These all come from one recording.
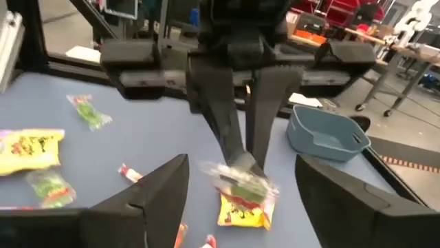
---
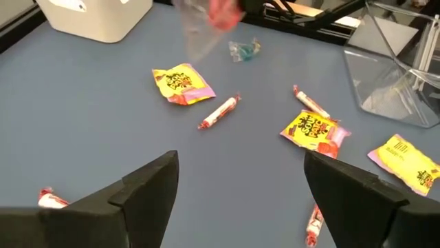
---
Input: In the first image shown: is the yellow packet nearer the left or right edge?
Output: left
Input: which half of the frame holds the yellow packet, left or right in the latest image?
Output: right
